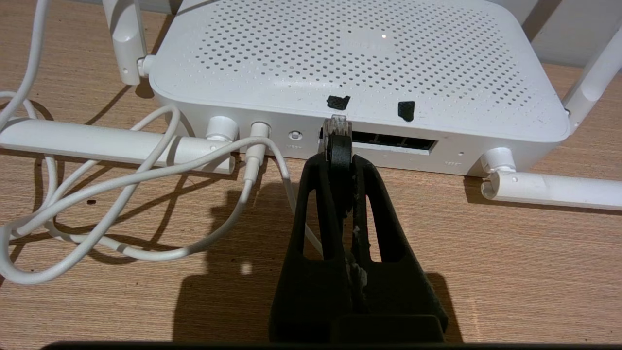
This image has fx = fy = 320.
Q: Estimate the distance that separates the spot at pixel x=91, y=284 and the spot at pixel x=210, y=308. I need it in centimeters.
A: About 4.8 centimeters.
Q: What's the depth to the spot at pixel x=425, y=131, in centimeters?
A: About 13.9 centimeters.
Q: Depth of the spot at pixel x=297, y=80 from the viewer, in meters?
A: About 0.143 meters.
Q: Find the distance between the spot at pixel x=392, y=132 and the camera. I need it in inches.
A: About 5.6 inches.
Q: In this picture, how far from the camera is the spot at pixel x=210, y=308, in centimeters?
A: About 12.2 centimeters.
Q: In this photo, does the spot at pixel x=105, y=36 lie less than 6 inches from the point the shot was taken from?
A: Nope.
